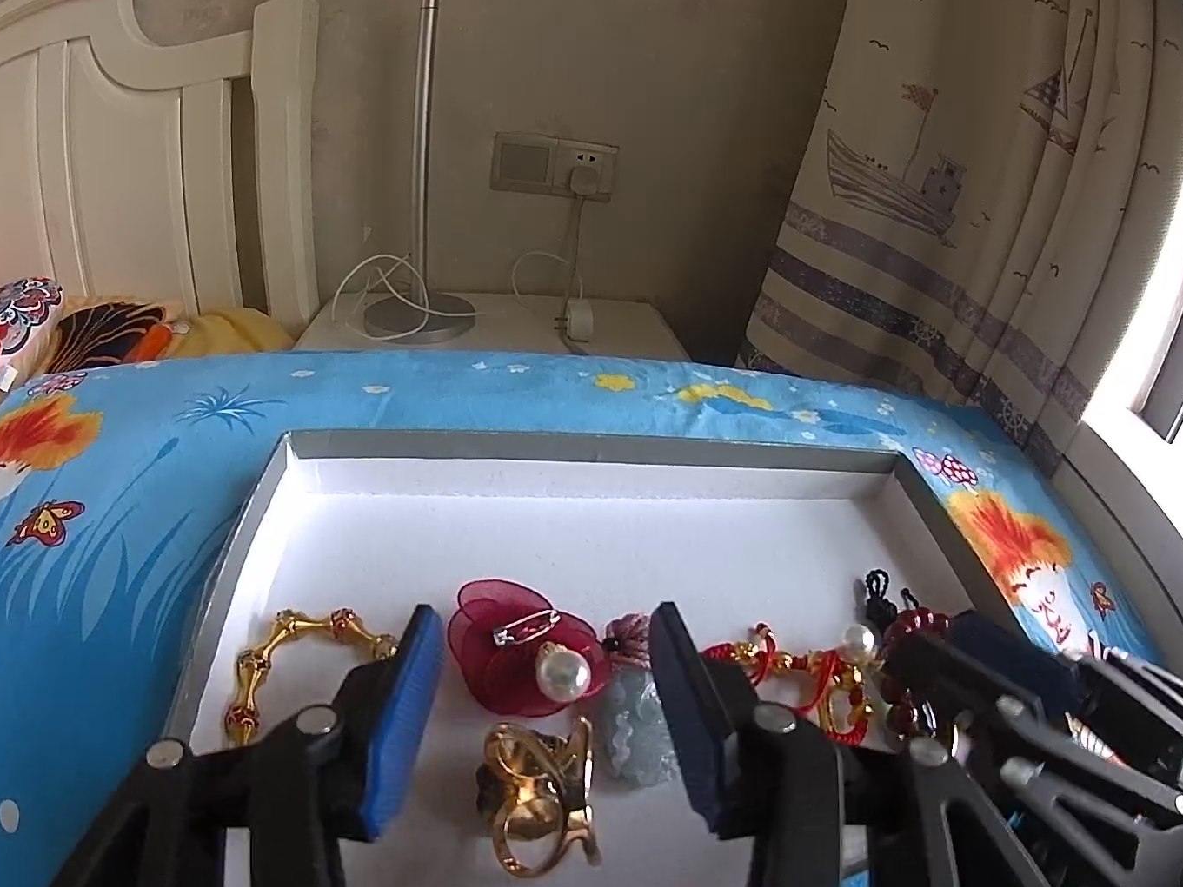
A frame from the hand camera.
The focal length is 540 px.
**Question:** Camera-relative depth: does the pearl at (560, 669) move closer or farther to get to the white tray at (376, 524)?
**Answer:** farther

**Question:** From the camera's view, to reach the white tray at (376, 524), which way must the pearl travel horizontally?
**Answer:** left

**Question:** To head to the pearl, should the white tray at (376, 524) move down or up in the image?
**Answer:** down

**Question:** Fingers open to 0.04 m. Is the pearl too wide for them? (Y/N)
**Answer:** N

